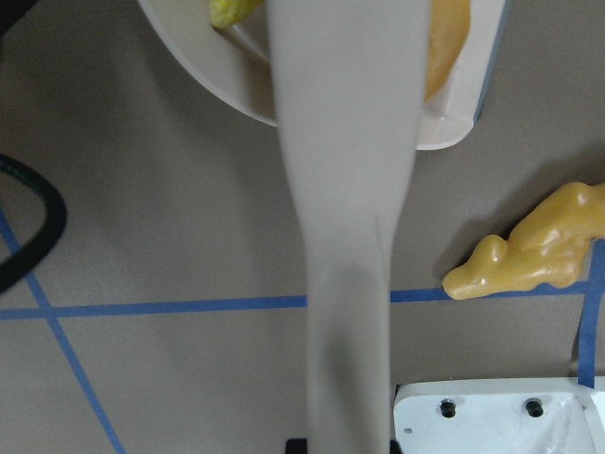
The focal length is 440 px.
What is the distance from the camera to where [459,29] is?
192 millimetres

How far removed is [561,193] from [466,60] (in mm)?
89

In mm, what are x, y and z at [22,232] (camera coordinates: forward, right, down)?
(317, -199, 4)

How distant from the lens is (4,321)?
36.4cm

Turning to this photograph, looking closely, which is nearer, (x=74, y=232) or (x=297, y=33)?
(x=297, y=33)

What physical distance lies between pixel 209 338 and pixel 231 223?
0.105m

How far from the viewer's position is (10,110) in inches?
10.71

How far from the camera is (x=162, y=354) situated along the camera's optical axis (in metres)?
0.359

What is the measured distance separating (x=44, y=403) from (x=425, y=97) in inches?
16.53

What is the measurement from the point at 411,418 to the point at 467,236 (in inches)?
6.18

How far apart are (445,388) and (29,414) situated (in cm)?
37.9

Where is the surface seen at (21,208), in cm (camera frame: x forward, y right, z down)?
(30.7, -19.4, -1.3)

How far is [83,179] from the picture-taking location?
0.290 metres

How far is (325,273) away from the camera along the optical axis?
4.88 inches

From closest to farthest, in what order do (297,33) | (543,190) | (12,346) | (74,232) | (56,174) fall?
(297,33) < (543,190) < (56,174) < (74,232) < (12,346)

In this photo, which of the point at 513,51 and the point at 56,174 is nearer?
the point at 513,51

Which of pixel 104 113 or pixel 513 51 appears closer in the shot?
pixel 513 51

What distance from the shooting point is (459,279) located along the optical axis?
0.273 m

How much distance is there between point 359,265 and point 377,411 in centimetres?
4.1

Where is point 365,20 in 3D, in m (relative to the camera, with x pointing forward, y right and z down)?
(0.115, 0.016, -0.054)

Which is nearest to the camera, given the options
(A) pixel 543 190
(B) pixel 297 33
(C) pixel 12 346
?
(B) pixel 297 33

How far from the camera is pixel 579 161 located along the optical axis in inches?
9.60

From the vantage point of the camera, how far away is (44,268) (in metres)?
0.331
